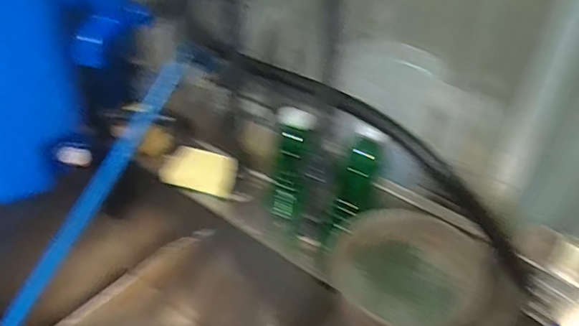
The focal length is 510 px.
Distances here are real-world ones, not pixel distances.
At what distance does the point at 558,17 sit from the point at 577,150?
168 mm

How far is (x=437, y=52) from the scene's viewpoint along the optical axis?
27.19 inches

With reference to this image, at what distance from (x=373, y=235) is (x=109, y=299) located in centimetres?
69.1

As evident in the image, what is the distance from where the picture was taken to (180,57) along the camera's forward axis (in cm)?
84.8

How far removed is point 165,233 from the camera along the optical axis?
1.327 metres

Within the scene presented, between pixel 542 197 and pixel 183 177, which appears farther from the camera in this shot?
pixel 183 177

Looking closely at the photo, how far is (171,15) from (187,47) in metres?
0.224

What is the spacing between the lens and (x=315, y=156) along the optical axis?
2.416ft

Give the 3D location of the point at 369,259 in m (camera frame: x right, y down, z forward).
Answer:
(0.103, 0.124, 0.655)

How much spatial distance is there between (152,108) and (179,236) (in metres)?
0.606

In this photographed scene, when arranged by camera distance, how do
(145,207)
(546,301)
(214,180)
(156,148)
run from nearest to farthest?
(546,301), (214,180), (156,148), (145,207)

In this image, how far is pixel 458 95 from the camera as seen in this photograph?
0.684 meters

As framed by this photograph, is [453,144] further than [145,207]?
No

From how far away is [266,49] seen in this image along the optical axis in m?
0.925

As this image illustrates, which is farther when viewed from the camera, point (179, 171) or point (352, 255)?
point (179, 171)

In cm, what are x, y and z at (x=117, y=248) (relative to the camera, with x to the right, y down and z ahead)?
(-39.3, 19.4, 116.5)

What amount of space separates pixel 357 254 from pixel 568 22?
14.39 inches

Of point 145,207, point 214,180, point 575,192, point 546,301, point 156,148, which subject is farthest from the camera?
point 145,207

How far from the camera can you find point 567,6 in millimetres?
565

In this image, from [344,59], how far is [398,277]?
0.322 m

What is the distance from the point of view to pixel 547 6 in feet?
1.907

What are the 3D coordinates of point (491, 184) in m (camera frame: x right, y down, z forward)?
(0.271, 0.028, 0.687)

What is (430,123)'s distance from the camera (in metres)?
0.711
